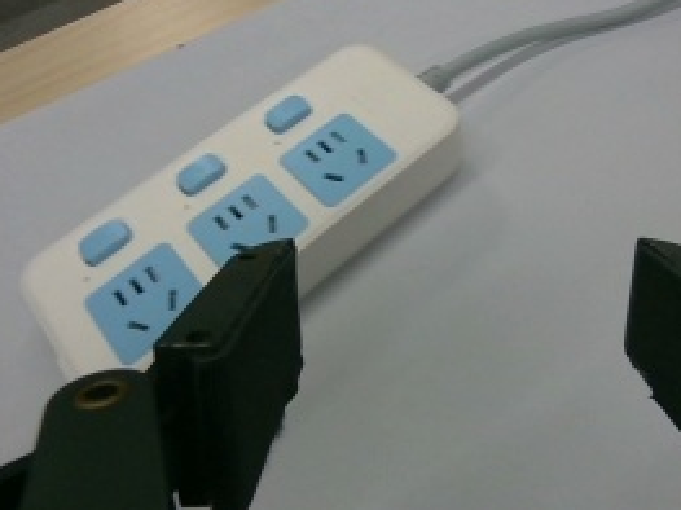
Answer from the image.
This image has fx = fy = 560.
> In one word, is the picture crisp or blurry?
Blurry
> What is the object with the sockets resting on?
A pale, flat surface
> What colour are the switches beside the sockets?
Light blue
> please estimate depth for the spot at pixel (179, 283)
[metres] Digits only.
0.203
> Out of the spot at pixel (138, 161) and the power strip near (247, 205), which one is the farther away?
spot at pixel (138, 161)
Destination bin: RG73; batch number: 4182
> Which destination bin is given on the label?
The destination bin is RG73.
